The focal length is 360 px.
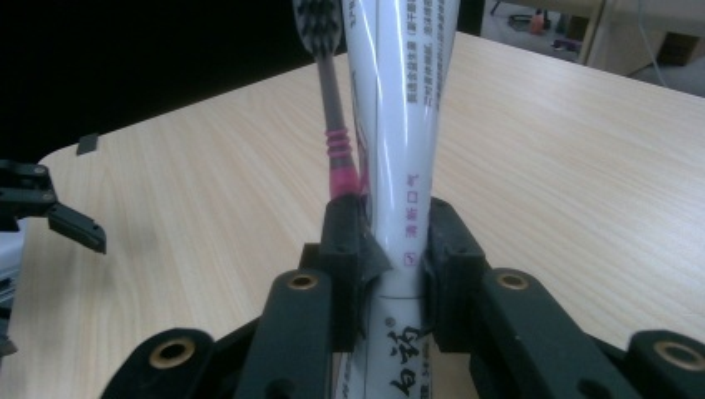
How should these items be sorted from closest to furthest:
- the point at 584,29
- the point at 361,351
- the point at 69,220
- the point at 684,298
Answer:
the point at 361,351, the point at 684,298, the point at 69,220, the point at 584,29

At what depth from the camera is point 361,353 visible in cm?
8.2

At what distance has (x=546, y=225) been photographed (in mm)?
253

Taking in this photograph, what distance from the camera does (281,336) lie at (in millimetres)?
56

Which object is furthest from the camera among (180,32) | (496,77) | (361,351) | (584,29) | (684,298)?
(584,29)

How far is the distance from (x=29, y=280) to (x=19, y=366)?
0.258 ft

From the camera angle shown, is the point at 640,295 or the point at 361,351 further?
the point at 640,295

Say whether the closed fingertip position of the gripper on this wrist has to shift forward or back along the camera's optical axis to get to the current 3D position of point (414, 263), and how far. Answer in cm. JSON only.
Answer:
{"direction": "back", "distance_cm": 3.0}

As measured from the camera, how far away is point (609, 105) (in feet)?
1.175

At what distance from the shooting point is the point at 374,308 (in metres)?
0.082

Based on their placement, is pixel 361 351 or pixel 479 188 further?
pixel 479 188

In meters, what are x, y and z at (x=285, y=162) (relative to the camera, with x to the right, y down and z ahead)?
(-0.064, -0.036, 0.349)

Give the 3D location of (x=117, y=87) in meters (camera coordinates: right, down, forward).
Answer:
(-0.311, -0.148, 0.475)

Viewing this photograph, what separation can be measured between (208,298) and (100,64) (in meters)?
0.390

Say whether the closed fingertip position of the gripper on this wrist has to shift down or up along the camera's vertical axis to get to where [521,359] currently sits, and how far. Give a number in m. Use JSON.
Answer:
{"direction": "down", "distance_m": 0.017}

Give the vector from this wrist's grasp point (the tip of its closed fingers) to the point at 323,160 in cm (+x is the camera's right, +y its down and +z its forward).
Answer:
(-3.6, -4.3, 23.1)

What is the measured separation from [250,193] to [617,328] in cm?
27.5

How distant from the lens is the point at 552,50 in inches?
86.42

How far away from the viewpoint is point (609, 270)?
0.221 meters

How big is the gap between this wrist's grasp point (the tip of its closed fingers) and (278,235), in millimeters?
177

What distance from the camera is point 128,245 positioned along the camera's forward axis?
288 mm

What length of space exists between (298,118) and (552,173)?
0.860ft

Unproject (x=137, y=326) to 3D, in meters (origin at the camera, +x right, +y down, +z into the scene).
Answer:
(-0.137, 0.082, 0.230)

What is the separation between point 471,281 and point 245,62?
55.2cm

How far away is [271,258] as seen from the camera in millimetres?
260

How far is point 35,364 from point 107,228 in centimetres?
11.7

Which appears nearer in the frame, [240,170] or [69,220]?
[69,220]
